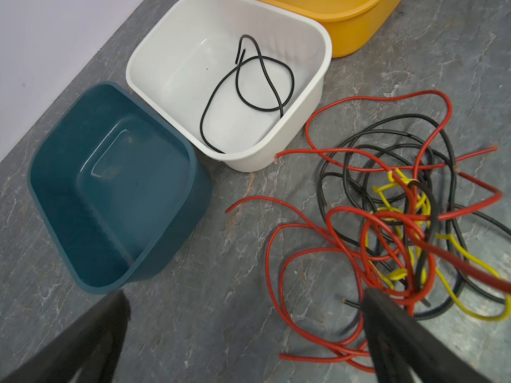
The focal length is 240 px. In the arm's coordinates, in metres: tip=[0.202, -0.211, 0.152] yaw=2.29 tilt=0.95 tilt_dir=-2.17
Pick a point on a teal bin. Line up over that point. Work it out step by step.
Teal bin: at (183, 232)
Where the gripper would land: (289, 296)
Gap right in the picture: about -0.102 m
Gap up in the picture: about 0.057 m
Picture right, in the arm's axes = (cos(yaw), sin(yaw)) = (cos(2.29), sin(2.29)) = (-0.659, 0.752)
Picture up, in the arm's axes = (-sin(yaw), cos(yaw)) = (-0.752, -0.659)
Move = gap right * picture right + gap up * picture up = -0.102 * (-0.659, 0.752) + 0.057 * (-0.752, -0.659) = (0.024, -0.114) m
New position = tip + move = (0.202, -0.211) + (0.024, -0.114) = (0.226, -0.325) m
Length of the move = sqrt(0.024^2 + (-0.114)^2) = 0.116 m
Lined up to begin with (within 0.02 m)? 0.116 >= 0.02, so no
